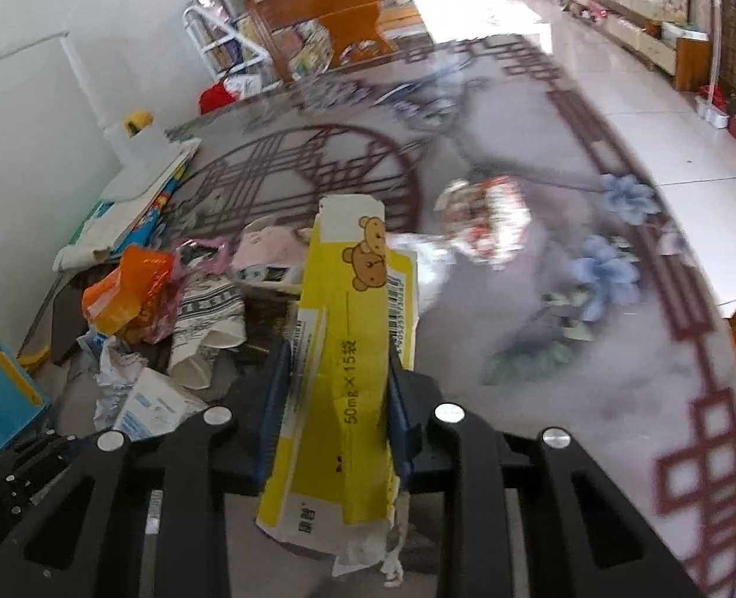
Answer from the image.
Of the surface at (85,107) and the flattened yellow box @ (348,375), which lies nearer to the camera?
the flattened yellow box @ (348,375)
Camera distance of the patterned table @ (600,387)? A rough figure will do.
around 19 cm
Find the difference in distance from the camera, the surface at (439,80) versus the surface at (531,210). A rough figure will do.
around 19 cm
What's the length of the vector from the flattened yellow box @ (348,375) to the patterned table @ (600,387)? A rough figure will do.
around 18 cm
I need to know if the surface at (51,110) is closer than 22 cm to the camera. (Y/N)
N
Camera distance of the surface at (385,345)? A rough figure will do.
around 10 cm
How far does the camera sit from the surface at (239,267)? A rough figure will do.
around 28 cm
